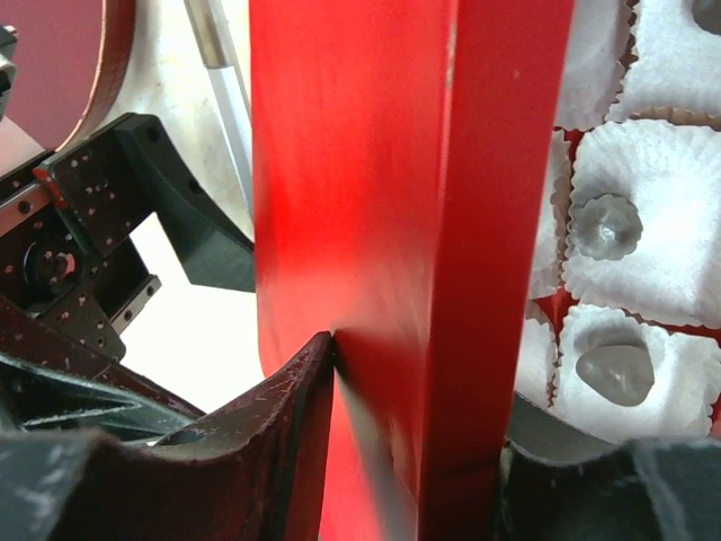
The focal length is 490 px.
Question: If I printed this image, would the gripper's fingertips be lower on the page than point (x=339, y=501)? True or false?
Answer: false

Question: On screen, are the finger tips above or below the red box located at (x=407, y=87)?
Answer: below

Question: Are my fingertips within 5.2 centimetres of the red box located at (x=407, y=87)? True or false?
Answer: false

